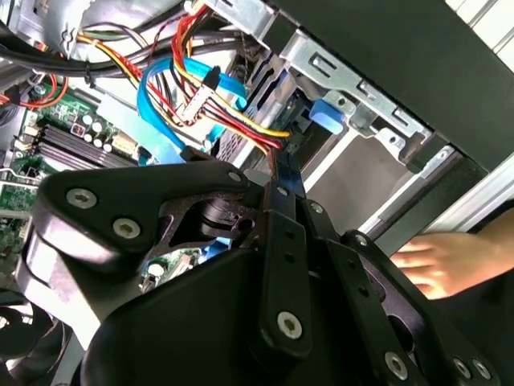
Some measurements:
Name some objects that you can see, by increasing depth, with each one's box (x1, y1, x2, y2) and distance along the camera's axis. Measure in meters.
blue plastic latch: [309, 100, 344, 134], 0.144 m
black cable: [126, 31, 242, 61], 0.202 m
black cable: [0, 36, 242, 77], 0.202 m
black cable: [192, 40, 258, 55], 0.206 m
black cable: [84, 2, 183, 34], 0.254 m
green motherboard: [36, 84, 118, 138], 0.280 m

